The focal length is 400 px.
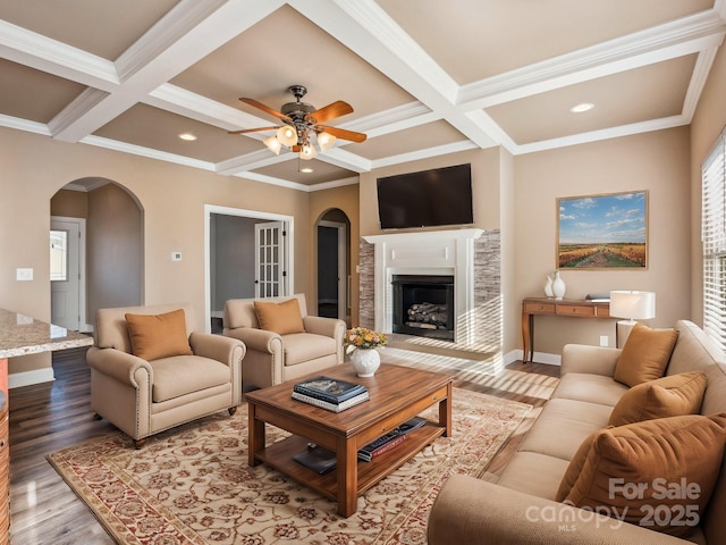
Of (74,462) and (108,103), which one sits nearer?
(74,462)

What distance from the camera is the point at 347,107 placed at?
9.37ft

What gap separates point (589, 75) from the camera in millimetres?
2912

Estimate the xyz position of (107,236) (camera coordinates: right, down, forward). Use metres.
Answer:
(-4.30, -0.60, 6.74)

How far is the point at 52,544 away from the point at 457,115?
152 inches

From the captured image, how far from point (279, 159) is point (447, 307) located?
2830 mm

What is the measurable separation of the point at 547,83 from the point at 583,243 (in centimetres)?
224

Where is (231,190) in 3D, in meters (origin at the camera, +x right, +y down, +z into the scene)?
(-1.94, -1.22, 5.95)

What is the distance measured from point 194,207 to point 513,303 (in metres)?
4.41

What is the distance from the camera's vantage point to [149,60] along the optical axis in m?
2.64

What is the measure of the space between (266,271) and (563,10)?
583 centimetres

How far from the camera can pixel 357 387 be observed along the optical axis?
2.32m

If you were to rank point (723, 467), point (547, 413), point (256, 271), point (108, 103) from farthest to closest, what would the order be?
point (256, 271) > point (108, 103) > point (547, 413) > point (723, 467)

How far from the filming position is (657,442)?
40.4 inches

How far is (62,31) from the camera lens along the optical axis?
252 centimetres

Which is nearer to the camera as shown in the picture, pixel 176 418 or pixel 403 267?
pixel 176 418

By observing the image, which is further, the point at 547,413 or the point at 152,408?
the point at 152,408

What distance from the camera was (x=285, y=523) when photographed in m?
1.89

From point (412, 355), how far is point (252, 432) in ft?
10.4

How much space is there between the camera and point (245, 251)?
28.9 ft

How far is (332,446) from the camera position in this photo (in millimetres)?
1974

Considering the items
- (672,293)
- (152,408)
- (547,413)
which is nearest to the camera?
(547,413)

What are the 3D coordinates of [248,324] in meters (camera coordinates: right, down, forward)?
(-1.16, 0.52, 4.07)
